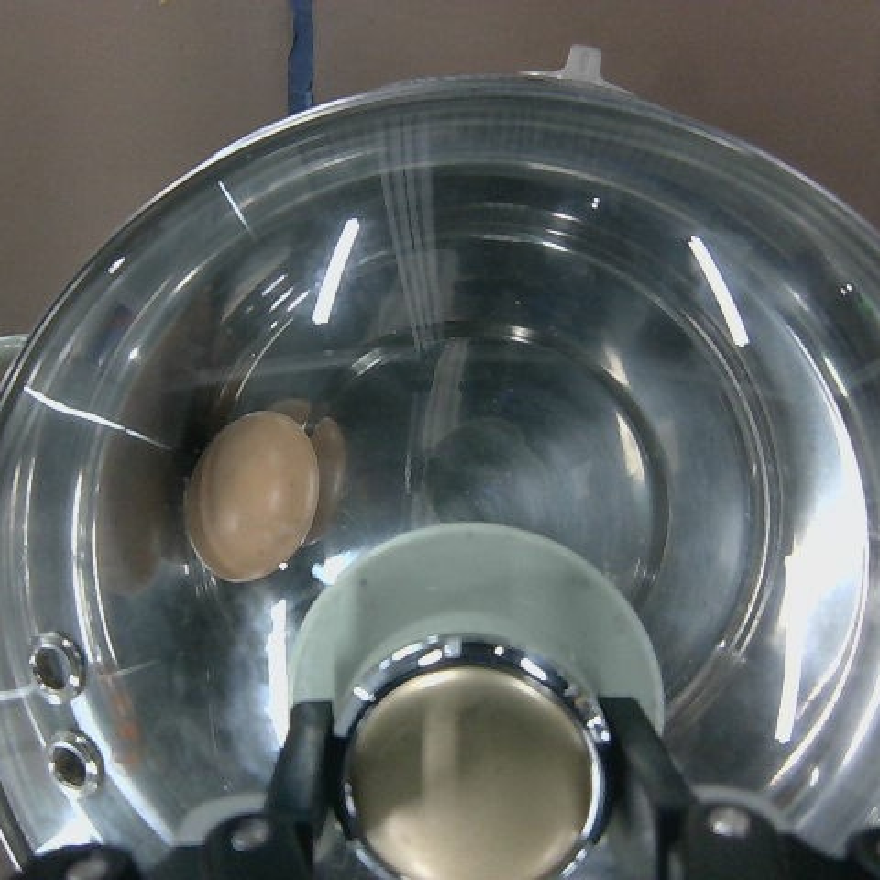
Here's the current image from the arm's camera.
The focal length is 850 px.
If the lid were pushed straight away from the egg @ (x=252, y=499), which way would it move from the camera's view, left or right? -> Right.
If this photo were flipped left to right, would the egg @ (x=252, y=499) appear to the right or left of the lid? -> Right.
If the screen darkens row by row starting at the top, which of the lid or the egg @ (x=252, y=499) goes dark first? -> The lid.
